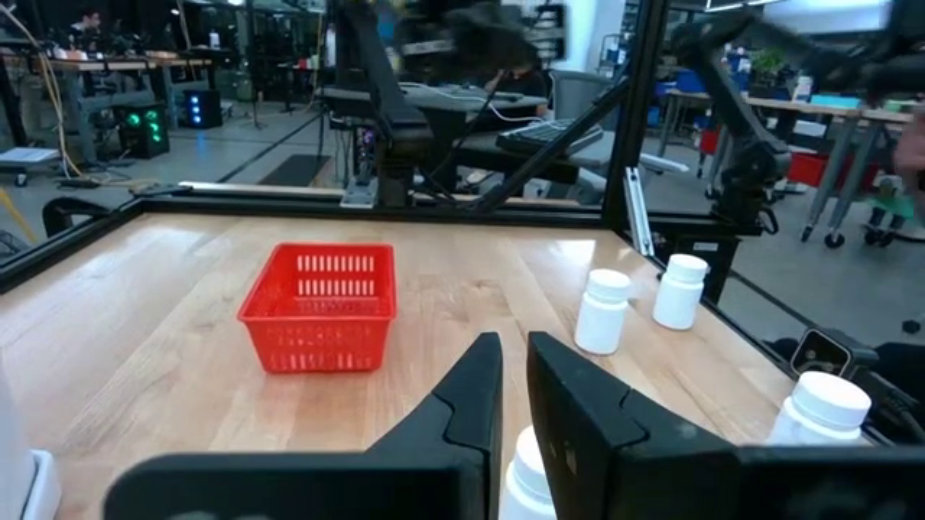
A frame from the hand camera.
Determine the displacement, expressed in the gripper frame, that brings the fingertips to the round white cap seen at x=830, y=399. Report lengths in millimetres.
206 mm right, 114 mm down and 136 mm forward to reach the round white cap seen at x=830, y=399.
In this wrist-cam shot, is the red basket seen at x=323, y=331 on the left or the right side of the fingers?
Left, no doubt.
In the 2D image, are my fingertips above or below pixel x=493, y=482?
In the 2D image, the fingertips are above pixel x=493, y=482.
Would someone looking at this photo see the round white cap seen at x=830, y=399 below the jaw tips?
Yes.
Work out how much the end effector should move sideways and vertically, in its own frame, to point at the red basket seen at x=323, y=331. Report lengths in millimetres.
To center the red basket seen at x=323, y=331 on the tool axis, the gripper moves 117 mm left and 109 mm down.
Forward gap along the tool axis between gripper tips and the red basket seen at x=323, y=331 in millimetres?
212 mm ahead.
